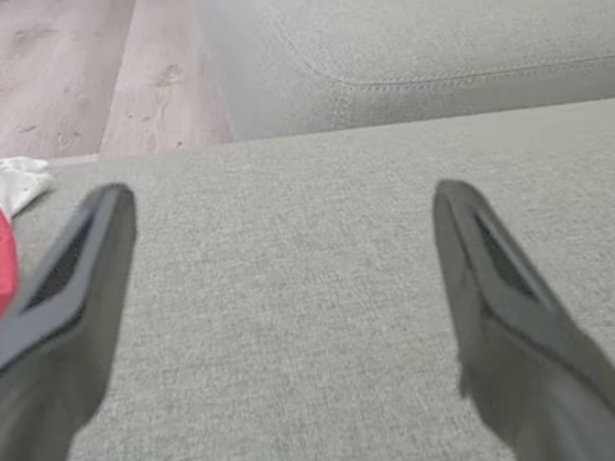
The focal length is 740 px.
Tell me the distance between the camera and pixel (430, 26). A rough figure will do. Use a full sentence.
The photo places pixel (430, 26) at a depth of 26 inches.
Work out whether pixel (187, 216) or pixel (137, 122) is the more distant one. Use a full sentence.
Of the two, pixel (187, 216) and pixel (137, 122), the farther is pixel (137, 122).
Quick one: depth of pixel (160, 131)? A rough figure will do. Use a full sentence.
From where the picture was taken, pixel (160, 131) is about 53 inches away.
Can you measure pixel (160, 131) to pixel (87, 47)? A rough figure will do. Use a full sentence.
As the crow flies, pixel (160, 131) to pixel (87, 47) is 23 inches.
camera to pixel (612, 103) distance pls
A rough figure will do. Use a full sentence.
Seen from the camera, pixel (612, 103) lies at a depth of 18 inches.
How much distance separates the camera from pixel (87, 47)? A rough figure will do. Use a full sentence.
From the viewpoint of this photo, pixel (87, 47) is 70 inches away.
